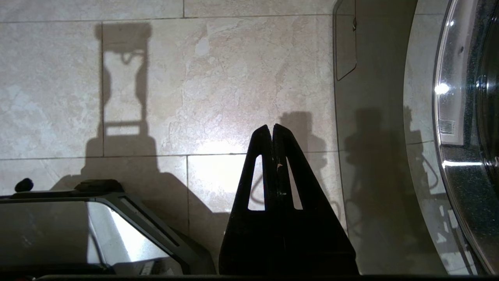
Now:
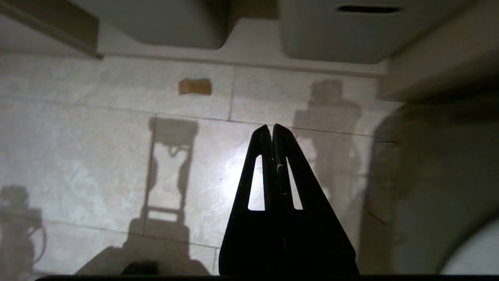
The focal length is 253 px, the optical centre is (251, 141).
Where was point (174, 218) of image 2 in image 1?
[136, 131]
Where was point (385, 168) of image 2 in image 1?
[346, 22]
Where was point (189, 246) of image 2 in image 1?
[156, 159]
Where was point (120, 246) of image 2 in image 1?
[78, 172]
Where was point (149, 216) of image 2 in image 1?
[108, 133]
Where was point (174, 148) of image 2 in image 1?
[126, 55]
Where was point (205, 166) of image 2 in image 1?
[163, 69]
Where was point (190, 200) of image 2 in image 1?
[151, 109]
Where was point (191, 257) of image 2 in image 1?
[161, 170]
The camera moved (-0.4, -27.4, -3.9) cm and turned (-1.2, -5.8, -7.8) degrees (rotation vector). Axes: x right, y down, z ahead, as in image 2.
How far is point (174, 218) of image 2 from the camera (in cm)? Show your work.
Match in image 1: (136, 131)
Lens distortion: small
Corrected for the turn = (136, 131) rotated by (1.2, 5.8, 7.8) degrees = (168, 113)
Shift in y = 113 - 218 = -105 px
Pixels from centre = 113 - 141 = -28 px
Depth = (focal length * move down - pixels from centre * move ahead) / shift = (253 * (-27.4) - (-28) * (-3.9)) / (-105) = (-6932.2 - 109.2) / (-105) = -7041.4 / (-105) = 67.1 cm
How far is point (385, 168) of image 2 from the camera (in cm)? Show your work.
Match in image 1: (346, 22)
Lens distortion: small
Corrected for the turn = (346, 22) rotated by (1.2, 5.8, 7.8) degrees = (394, 26)
Shift in y = 26 - 168 = -142 px
Pixels from centre = 26 - 141 = -115 px
Depth = (focal length * move down - pixels from centre * move ahead) / shift = (253 * (-27.4) - (-115) * (-3.9)) / (-142) = (-6932.2 - 448.5) / (-142) = -7380.7 / (-142) = 52.0 cm
